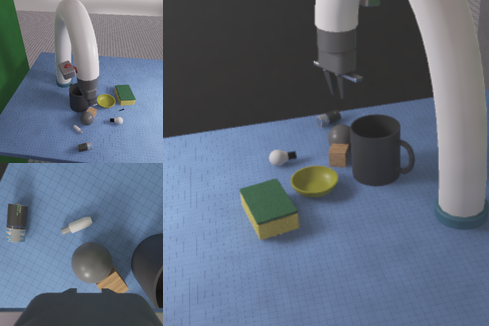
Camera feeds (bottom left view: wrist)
Query: What's the distance from my viewpoint to the plug at x=76, y=225? Round it.
Result: 27 centimetres.
Query: 40 centimetres: is the ball at x=91, y=262 farther than that from the camera?
Result: No.
Query: Who is nearer to the camera, the surface at x=1, y=294 or the block at x=113, y=282?
Result: The block at x=113, y=282.
Query: Find the depth of the battery at x=16, y=223. Round it.
Result: 26 centimetres.
